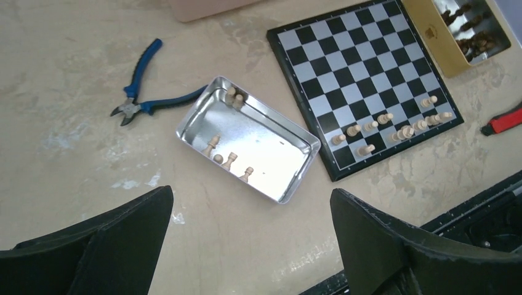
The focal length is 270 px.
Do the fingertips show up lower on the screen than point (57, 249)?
No.
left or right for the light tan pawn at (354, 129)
Right, that's it.
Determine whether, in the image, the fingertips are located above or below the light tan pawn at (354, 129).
In the image, the fingertips are below the light tan pawn at (354, 129).
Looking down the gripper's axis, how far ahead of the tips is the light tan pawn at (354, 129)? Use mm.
229 mm ahead.
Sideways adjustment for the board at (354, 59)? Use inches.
I'd say 6.6 in right.
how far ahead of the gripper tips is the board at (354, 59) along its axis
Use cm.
Close to 35.6 cm.
